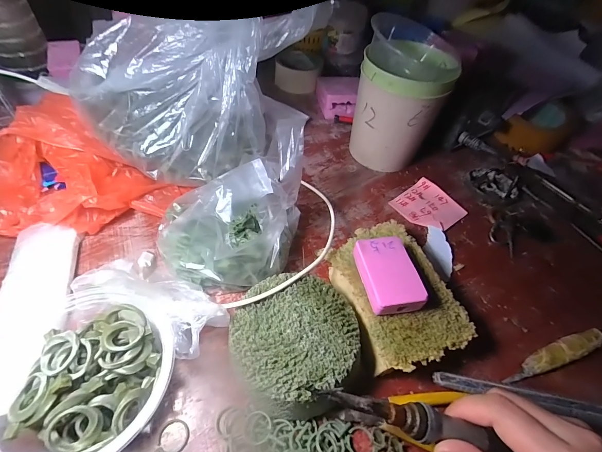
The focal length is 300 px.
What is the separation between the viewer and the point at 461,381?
0.26 metres

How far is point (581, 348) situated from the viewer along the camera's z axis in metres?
0.29

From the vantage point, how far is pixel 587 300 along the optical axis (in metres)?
0.34

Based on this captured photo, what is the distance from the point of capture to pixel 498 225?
0.38 meters

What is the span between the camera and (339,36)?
49.4cm

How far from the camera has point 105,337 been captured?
0.709 feet

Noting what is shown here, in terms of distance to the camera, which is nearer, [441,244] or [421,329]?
[421,329]

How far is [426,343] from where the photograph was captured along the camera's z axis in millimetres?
247

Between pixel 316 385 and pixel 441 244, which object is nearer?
pixel 316 385

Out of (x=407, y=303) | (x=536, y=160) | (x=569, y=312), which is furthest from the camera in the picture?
(x=536, y=160)

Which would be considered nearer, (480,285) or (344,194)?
(480,285)

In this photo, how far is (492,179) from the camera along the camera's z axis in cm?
42.7

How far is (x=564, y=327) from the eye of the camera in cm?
30.7

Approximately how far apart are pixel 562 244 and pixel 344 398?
36.5 centimetres

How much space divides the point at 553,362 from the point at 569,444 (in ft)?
0.43

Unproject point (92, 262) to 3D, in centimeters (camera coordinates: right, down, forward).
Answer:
(-21.4, 3.8, 31.2)

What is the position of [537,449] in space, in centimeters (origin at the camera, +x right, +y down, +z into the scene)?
(13.5, 12.7, 17.2)

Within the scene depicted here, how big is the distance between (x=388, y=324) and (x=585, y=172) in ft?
1.50

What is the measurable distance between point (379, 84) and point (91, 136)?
1.123ft

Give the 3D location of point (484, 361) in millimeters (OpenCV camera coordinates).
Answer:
(169, 125, 279)

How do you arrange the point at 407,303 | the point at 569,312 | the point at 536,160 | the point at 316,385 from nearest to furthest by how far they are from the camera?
the point at 316,385 → the point at 407,303 → the point at 569,312 → the point at 536,160

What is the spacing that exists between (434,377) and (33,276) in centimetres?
37.1

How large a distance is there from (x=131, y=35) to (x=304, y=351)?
0.35 m
